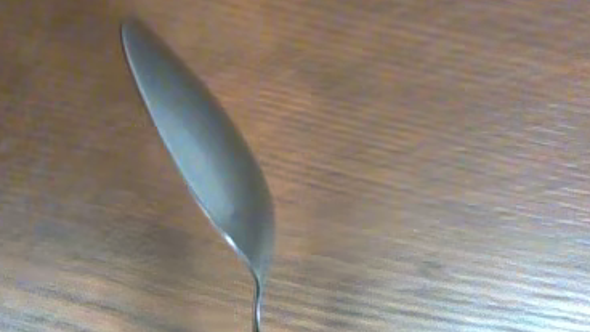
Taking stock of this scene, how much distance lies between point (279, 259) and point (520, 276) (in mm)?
56

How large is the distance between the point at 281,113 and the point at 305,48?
14 millimetres

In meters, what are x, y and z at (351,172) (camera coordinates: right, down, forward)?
(0.012, 0.001, 0.115)

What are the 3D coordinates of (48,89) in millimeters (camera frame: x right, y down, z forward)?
(-52, -16, 107)

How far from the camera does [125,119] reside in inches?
4.30

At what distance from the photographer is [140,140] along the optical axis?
0.361 ft

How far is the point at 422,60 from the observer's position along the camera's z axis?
113mm

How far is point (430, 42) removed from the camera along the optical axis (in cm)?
11.2

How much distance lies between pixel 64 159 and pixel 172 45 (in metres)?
0.034

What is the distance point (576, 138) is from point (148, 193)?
0.095 metres

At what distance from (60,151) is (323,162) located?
0.186ft

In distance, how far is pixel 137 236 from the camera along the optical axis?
113 millimetres

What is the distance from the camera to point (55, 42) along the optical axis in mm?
106

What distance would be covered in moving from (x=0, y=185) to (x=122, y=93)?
0.034m

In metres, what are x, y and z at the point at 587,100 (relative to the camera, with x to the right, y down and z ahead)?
(0.063, -0.014, 0.117)

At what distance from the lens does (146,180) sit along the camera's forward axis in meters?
0.112

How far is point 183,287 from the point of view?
11.6cm

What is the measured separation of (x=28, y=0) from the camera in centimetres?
10.4
